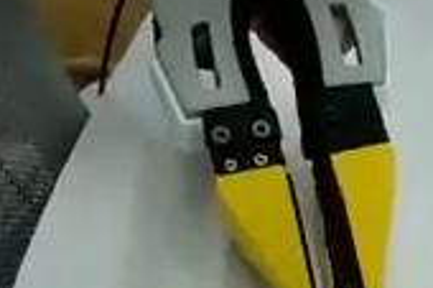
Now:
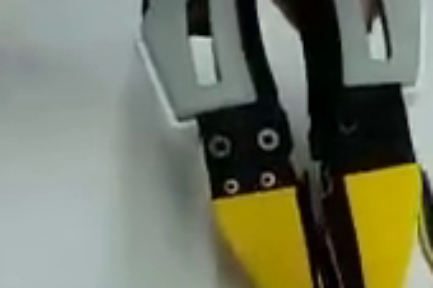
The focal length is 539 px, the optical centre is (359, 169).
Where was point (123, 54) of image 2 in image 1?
hidden
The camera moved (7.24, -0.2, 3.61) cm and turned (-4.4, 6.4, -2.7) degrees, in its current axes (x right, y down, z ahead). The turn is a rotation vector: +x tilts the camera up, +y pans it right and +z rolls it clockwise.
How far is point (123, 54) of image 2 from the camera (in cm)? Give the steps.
Match in image 1: hidden, so can't triangulate
Estimated depth ≈ 27.2 cm
